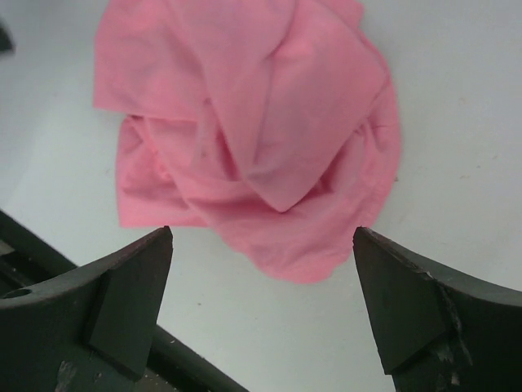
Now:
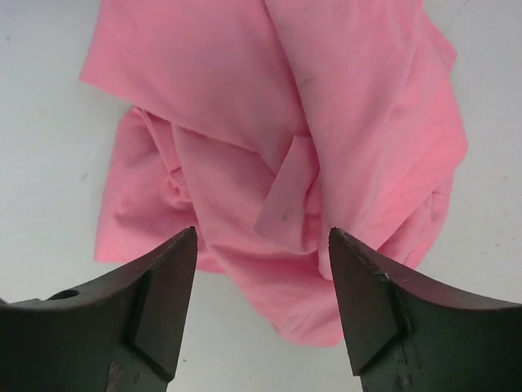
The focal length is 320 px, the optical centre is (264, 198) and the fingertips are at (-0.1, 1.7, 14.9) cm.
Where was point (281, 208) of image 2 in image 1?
[199, 148]
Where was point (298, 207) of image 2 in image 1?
[212, 145]
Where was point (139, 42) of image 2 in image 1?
[117, 72]
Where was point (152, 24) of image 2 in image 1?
[121, 59]
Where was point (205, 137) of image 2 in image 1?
[166, 121]
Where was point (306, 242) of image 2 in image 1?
[231, 173]
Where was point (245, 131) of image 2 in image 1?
[183, 109]
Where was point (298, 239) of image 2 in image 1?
[222, 170]
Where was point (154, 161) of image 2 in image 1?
[141, 147]
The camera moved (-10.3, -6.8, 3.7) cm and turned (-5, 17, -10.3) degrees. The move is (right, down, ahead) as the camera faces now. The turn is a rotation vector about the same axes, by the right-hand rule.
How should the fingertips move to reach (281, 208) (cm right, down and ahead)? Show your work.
In image 1: (199, 148)
Lens distortion: small
With the camera's turn undone = (199, 148) rotated by (5, -17, 10.3) degrees = (103, 90)
Disparity in x = 103 − 281 = -178 px
Pixels from centre = 103 − 264 = -161 px
Depth = (focal length × move right − pixels from centre × move ahead) / disparity = (320 × (-10.3) − (-161) × 3.7) / (-178) = (-3296 − (-595.7)) / (-178) = -2700.3 / (-178) = 15.2 cm
Right of the camera = (x − centre x) × depth / focal length = (281 − 264) × 15.2 / 320 = 0.8 cm
Down from the camera = (y − centre y) × depth / focal length = (208 − 198) × 15.2 / 320 = 0.5 cm
From the fingertips = (right, down, depth) − fingertips = (0.8, 0.5, 15.2) − (-0.1, 1.7, 14.9) = (0.9, -1.2, 0.3) cm
Between the fingers? maybe
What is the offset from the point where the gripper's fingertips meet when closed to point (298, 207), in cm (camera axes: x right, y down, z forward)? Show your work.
In image 1: (212, 145)
Lens distortion: small
With the camera's turn undone = (212, 145) rotated by (5, -17, 10.3) degrees = (119, 90)
Disparity in x = 119 − 298 = -179 px
Pixels from centre = 119 − 264 = -145 px
Depth = (focal length × move right − pixels from centre × move ahead) / disparity = (320 × (-10.3) − (-145) × 3.7) / (-179) = (-3296 − (-536.5)) / (-179) = -2759.5 / (-179) = 15.4 cm
Right of the camera = (x − centre x) × depth / focal length = (298 − 264) × 15.4 / 320 = 1.6 cm
Down from the camera = (y − centre y) × depth / focal length = (207 − 198) × 15.4 / 320 = 0.4 cm
From the fingertips = (right, down, depth) − fingertips = (1.6, 0.4, 15.4) − (-0.1, 1.7, 14.9) = (1.7, -1.3, 0.5) cm
Between the fingers? maybe
